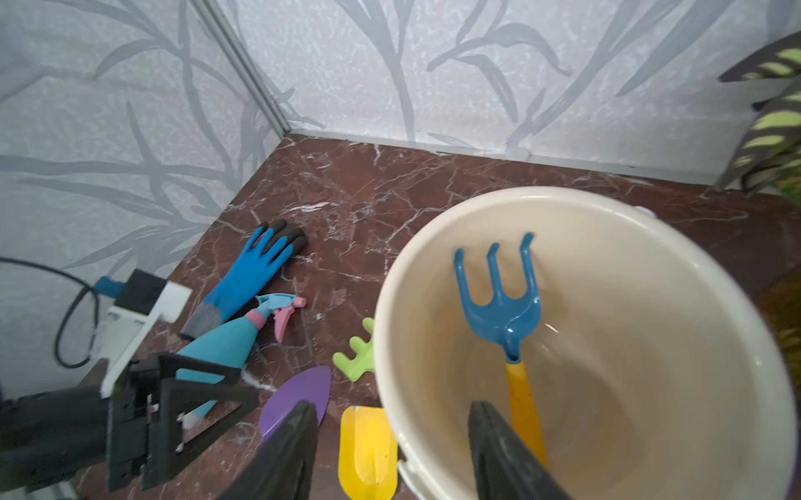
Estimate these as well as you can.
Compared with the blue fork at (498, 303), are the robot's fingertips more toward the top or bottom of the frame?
bottom
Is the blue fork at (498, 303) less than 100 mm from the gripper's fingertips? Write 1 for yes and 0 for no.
0
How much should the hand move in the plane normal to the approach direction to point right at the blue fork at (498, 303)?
99 mm to the right, 71 mm down
